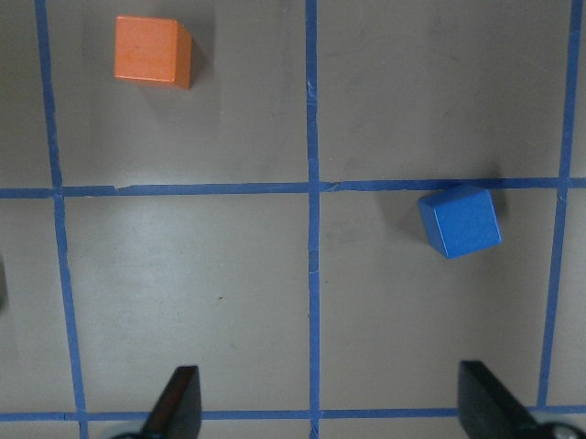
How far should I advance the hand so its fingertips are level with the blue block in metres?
Roughly 0.201 m.
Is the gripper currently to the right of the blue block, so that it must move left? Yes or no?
No.
